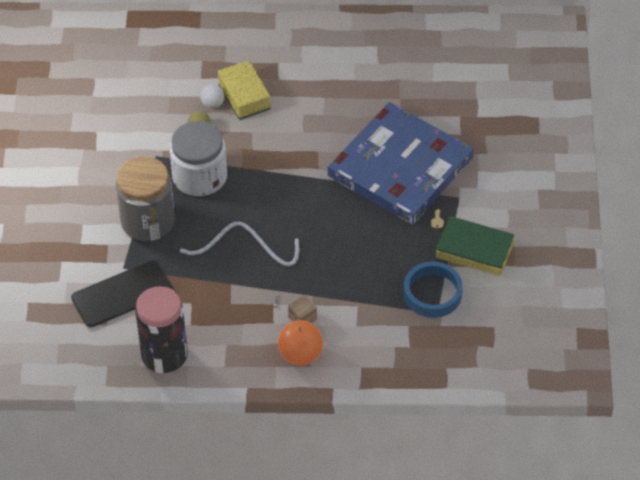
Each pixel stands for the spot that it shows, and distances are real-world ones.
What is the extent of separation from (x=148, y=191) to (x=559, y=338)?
0.682 m

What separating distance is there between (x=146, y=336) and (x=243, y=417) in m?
0.992

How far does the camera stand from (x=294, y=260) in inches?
140.08

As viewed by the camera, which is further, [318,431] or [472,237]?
[318,431]

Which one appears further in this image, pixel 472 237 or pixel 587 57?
pixel 587 57

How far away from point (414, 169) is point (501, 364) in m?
0.387

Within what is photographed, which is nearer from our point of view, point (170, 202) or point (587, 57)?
point (170, 202)

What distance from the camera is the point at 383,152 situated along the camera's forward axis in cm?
366.4

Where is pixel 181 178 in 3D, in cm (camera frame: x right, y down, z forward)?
(-22.4, -10.0, 361.6)

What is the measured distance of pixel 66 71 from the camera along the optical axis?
3.813m

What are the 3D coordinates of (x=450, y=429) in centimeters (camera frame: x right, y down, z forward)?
(25.2, 36.6, 430.7)

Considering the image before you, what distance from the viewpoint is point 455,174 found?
365.7cm

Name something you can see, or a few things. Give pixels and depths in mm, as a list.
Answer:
- sponge (244, 90): 3735 mm
- ball (212, 96): 3730 mm

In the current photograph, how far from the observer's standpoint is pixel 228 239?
11.786ft

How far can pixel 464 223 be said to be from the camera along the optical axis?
11.725 feet

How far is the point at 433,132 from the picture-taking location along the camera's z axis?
145.22 inches

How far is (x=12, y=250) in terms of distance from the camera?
11.758ft

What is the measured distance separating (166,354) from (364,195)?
463 millimetres
